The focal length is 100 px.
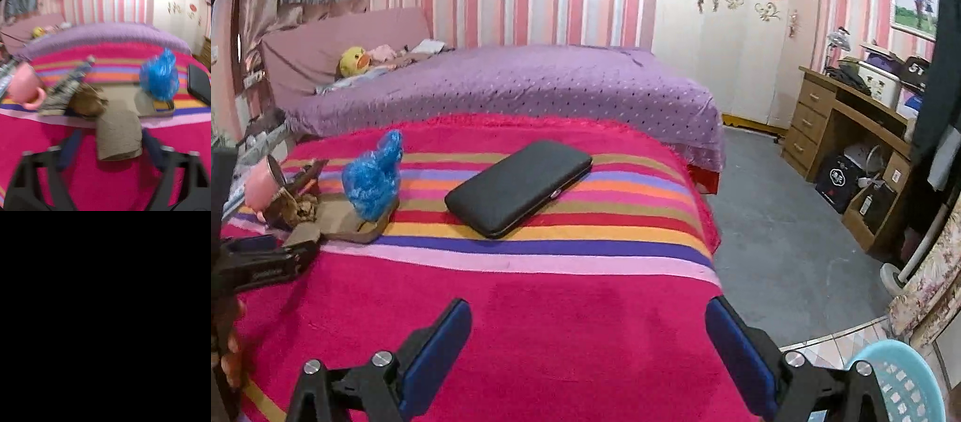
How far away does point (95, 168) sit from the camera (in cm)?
9.9

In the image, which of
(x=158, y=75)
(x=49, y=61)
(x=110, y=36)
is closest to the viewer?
(x=158, y=75)

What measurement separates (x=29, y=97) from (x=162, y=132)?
9.05 inches

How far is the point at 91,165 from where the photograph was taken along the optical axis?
101 millimetres

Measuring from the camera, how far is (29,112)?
0.151 meters

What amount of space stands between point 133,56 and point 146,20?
8.721 feet

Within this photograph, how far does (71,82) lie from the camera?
0.110 metres

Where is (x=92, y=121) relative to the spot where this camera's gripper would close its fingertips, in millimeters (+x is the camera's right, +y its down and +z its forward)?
(-25, -10, 9)

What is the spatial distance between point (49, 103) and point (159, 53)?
0.313m

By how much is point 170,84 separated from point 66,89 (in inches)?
5.50

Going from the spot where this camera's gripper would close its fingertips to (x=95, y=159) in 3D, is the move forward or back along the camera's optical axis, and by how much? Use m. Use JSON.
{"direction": "back", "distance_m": 0.026}

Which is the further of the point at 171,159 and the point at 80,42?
the point at 80,42

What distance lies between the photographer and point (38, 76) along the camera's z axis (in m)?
0.149

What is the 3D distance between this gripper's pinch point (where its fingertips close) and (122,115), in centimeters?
2.8

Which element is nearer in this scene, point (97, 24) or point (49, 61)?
point (49, 61)

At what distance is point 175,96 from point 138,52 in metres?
0.162

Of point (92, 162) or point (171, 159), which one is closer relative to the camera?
point (171, 159)

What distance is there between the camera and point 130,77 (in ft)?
0.624

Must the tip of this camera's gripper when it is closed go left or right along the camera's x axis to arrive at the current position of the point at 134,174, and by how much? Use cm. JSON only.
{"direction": "right", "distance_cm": 2.6}

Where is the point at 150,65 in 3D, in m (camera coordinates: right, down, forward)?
(0.064, -0.058, 0.127)

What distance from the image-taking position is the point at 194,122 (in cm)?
11.8

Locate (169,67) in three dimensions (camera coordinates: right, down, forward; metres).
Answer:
(0.092, -0.056, 0.117)

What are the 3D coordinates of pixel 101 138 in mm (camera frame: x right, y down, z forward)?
(-4, 36, 104)

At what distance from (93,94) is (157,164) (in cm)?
9.6

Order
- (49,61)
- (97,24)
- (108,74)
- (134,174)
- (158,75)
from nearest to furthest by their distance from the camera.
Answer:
1. (134,174)
2. (158,75)
3. (108,74)
4. (49,61)
5. (97,24)

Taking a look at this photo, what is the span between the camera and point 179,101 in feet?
0.492

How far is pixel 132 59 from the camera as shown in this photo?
0.748 feet
